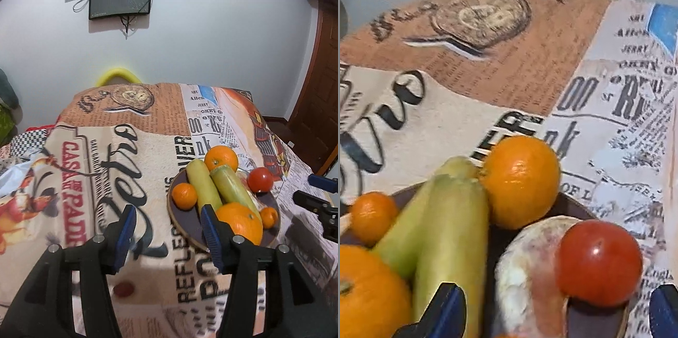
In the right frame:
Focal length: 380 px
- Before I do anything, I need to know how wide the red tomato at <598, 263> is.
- For the red tomato at <598, 263>, the width is 4.8 centimetres.
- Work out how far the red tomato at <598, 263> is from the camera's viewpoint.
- The range from the camera to the red tomato at <598, 263> is 19.2 centimetres.
